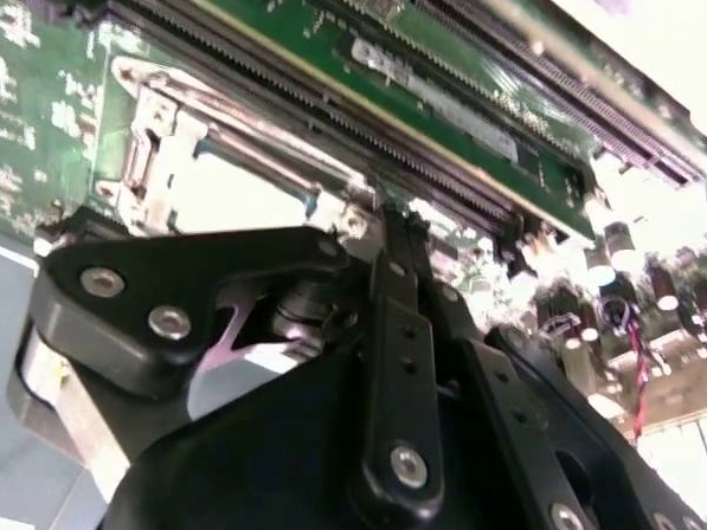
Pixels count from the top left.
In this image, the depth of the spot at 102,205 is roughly 0.19 meters.
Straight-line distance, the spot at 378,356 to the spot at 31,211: 0.19 meters.
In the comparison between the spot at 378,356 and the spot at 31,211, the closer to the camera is the spot at 378,356.
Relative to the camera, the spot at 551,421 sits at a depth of 0.10 meters.
